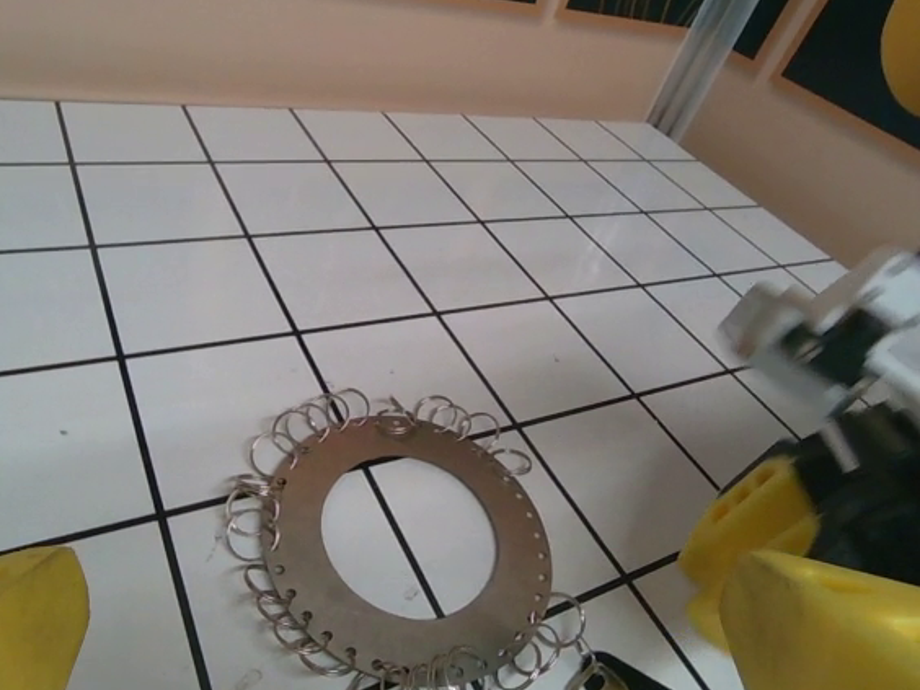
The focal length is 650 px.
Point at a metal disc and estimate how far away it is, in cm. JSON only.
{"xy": [486, 627], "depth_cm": 27.9}
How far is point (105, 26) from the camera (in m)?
0.53
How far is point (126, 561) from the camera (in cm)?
26.4
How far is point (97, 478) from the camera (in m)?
0.29
